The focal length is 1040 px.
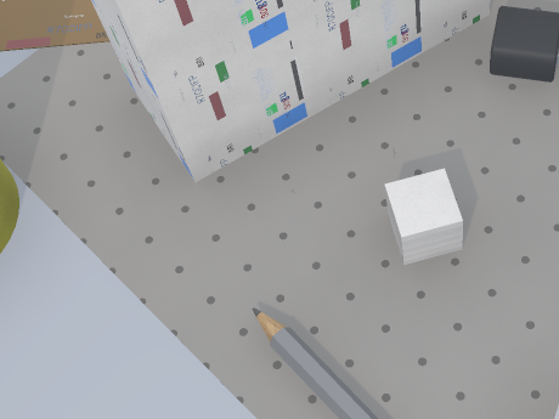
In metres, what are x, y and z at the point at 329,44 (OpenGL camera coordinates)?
(0.021, 0.070, -0.438)

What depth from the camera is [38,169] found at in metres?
0.48

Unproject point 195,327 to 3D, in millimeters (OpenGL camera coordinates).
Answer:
(-35, -49, -431)

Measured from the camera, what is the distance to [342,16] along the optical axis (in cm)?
42.8

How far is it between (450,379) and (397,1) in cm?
16.1

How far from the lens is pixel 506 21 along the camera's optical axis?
1.497ft

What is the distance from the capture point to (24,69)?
509 mm

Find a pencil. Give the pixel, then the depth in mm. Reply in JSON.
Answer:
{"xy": [334, 392], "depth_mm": 398}

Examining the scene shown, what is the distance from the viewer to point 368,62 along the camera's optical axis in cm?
46.3

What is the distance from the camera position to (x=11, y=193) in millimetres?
465

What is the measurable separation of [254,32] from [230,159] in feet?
0.25

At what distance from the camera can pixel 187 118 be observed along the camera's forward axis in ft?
1.40

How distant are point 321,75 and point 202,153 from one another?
62 millimetres

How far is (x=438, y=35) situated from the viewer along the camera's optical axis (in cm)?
47.6

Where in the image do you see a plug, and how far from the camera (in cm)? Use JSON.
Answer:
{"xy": [534, 44], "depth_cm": 44.8}
